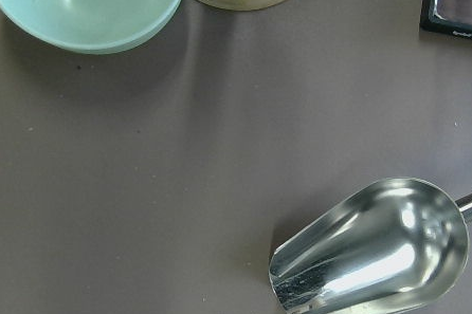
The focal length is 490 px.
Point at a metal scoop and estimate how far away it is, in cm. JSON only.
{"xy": [374, 255], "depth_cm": 36.7}
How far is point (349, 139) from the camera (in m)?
0.391
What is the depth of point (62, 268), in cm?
36.2
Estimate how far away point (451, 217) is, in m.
0.356
